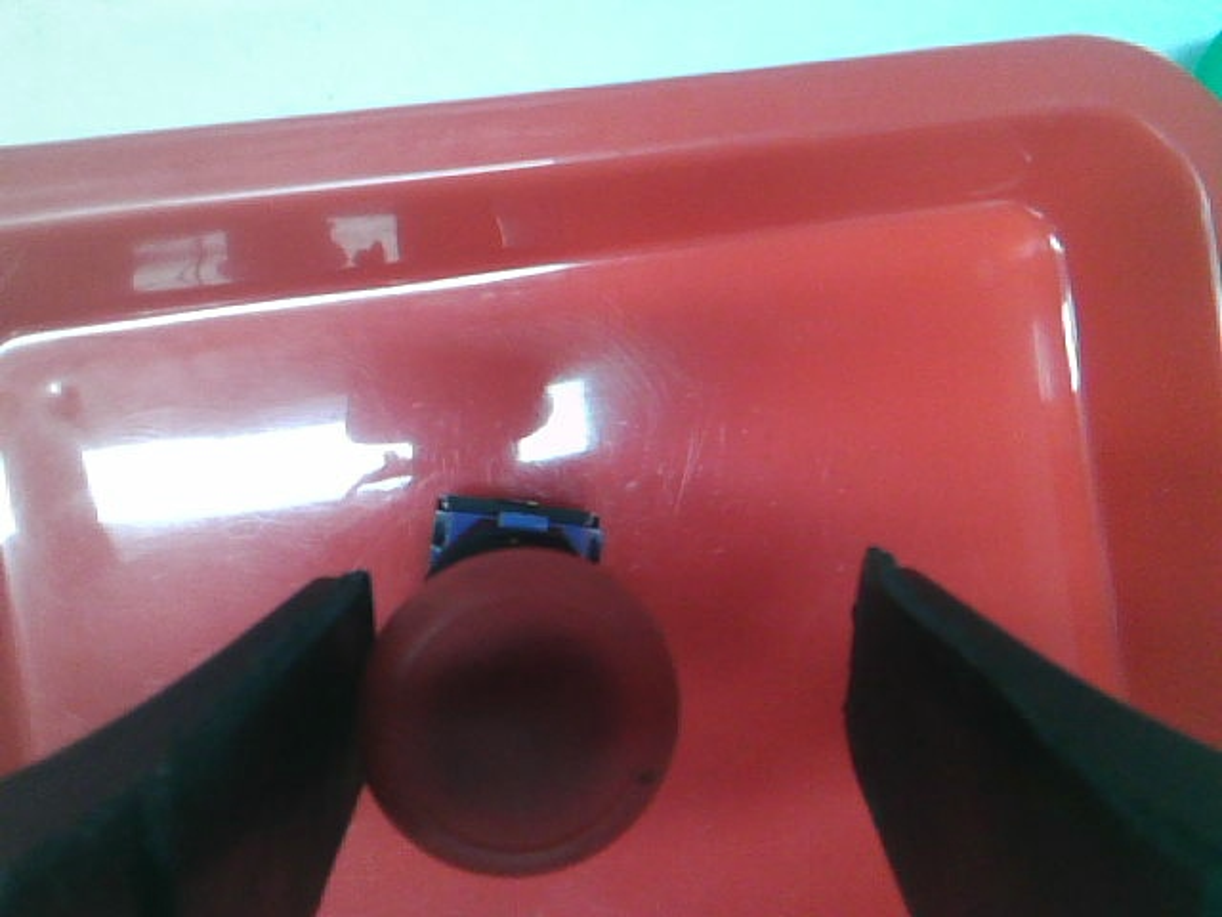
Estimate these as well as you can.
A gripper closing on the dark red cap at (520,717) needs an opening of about 3.7 centimeters.
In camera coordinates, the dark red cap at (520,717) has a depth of 10.9 centimeters.
